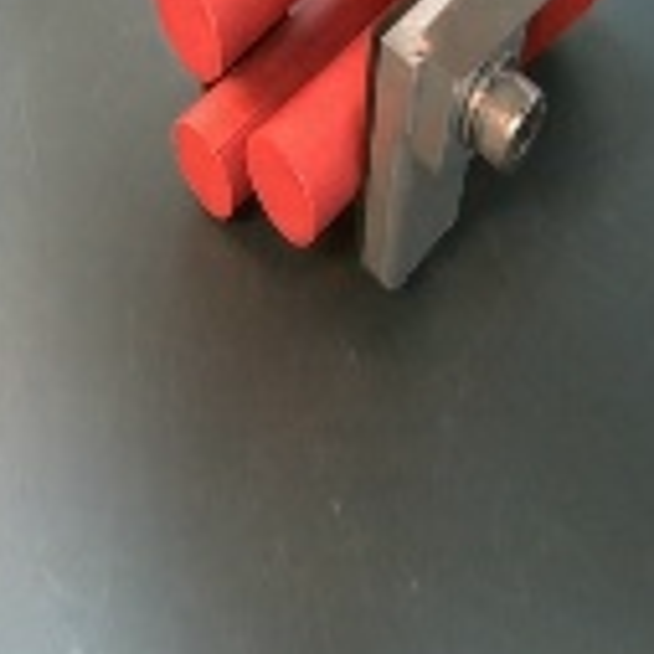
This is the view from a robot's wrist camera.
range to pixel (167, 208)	15.1 cm
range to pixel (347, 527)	12.7 cm
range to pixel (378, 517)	12.8 cm
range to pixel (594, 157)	16.8 cm
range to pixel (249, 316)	14.2 cm
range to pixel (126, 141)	15.8 cm
